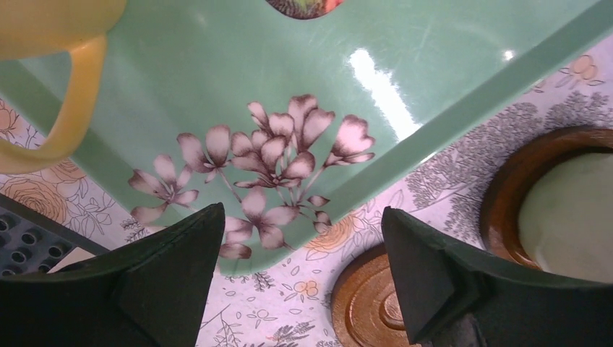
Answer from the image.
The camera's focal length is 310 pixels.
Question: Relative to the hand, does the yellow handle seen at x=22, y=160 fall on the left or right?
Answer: Left.

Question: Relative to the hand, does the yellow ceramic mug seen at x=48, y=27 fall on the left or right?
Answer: Left.

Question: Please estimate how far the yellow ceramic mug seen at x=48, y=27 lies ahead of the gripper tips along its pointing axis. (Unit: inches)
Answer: 1.0 in.

